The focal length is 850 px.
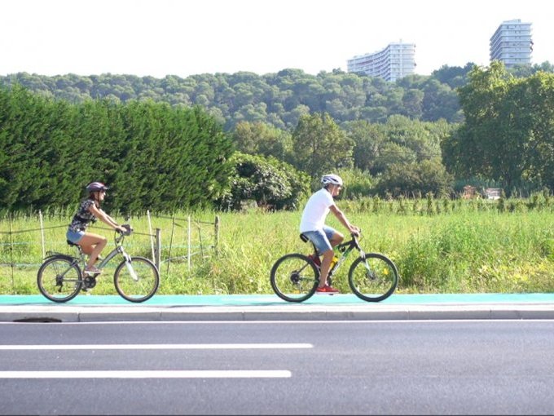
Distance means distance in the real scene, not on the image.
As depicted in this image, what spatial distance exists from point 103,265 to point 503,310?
17.7ft

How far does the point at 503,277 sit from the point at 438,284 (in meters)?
1.04

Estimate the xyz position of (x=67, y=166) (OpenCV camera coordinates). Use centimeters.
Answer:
(-676, -133, 2742)

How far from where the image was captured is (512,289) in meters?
13.2

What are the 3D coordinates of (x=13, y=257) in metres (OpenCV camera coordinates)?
(-5.49, 1.03, 17.73)

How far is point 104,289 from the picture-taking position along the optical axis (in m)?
13.4

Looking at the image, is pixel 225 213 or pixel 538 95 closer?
pixel 225 213

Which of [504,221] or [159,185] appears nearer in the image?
[504,221]

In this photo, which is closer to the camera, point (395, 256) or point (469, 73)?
point (395, 256)

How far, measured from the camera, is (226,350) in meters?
8.52

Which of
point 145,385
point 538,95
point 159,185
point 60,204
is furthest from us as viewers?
point 538,95

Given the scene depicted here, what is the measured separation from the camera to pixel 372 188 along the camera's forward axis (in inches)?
2603

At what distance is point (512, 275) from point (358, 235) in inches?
141

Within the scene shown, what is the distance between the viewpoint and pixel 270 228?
18625 mm

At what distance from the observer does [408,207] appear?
32906mm

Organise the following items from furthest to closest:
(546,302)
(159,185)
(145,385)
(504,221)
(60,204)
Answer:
(159,185) > (60,204) > (504,221) > (546,302) > (145,385)

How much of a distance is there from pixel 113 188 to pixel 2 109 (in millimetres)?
5072

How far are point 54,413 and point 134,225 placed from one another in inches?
765

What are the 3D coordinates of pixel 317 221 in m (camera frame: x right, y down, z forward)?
(0.54, 0.18, 11.36)

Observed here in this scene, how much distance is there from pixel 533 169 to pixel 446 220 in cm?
4372

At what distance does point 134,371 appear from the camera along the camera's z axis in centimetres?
743

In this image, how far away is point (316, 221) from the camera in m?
11.4

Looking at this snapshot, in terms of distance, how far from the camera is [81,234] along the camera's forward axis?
11.7 meters
